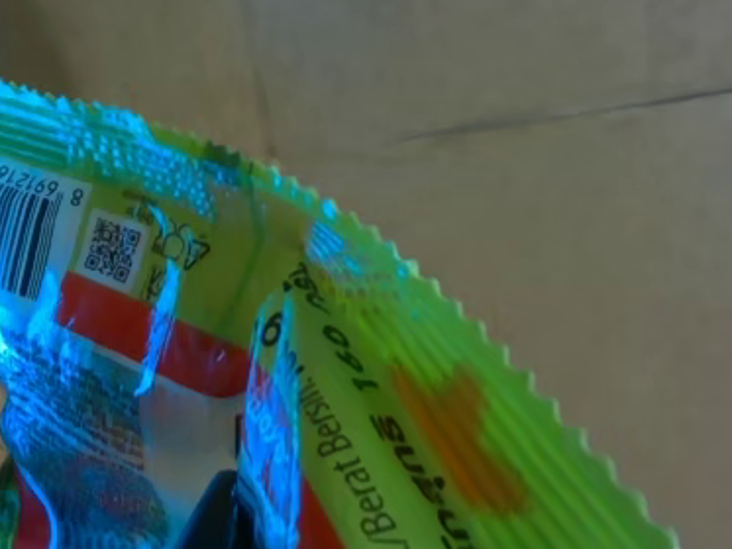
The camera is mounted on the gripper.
* **3D distance between point (x=652, y=267) and point (x=521, y=277):** 3.8 centimetres.
* **larger camera distance point (x=95, y=248) or point (x=354, y=171):** Point (x=354, y=171).
* **point (x=652, y=267) distance from lens:** 21.4 centimetres.
* **measured distance point (x=95, y=248) to point (x=627, y=171):** 15.1 centimetres.
* **point (x=59, y=165) or point (x=521, y=277) farther away:** Point (x=521, y=277).
* **measured depth of point (x=627, y=171):** 19.3 centimetres.
